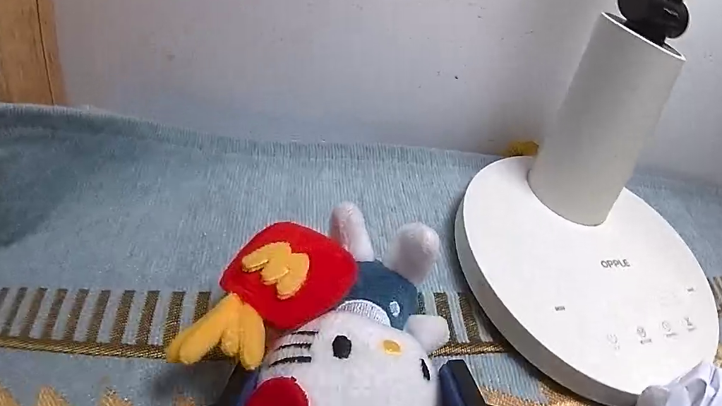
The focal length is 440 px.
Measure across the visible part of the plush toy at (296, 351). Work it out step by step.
Physical size ≈ 7.1 cm
Edge pixels: (169, 351), (430, 352)
Size in the image = √((430 - 169)² + (352 - 351)²) = 261 px
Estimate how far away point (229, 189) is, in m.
0.202
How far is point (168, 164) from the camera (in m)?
0.199
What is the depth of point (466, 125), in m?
0.238
